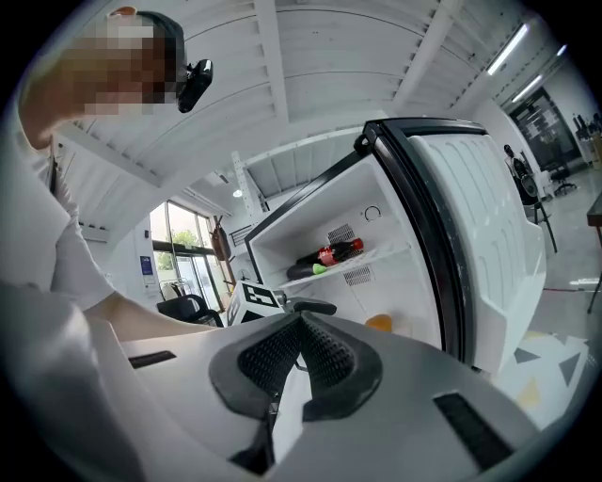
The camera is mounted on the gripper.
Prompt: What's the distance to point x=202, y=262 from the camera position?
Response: 4.534m.

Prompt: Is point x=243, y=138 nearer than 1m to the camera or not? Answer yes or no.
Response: No.

